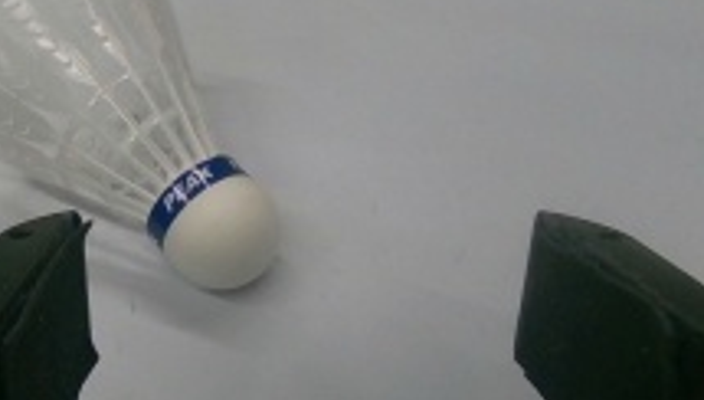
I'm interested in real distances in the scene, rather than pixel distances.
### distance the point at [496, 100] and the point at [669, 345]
Approximately 5.2 inches.

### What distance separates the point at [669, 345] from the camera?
Approximately 2.9 inches.

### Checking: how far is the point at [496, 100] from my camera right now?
Approximately 7.9 inches.

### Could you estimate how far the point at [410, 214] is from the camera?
Approximately 6.8 inches.

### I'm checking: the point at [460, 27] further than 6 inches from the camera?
Yes.

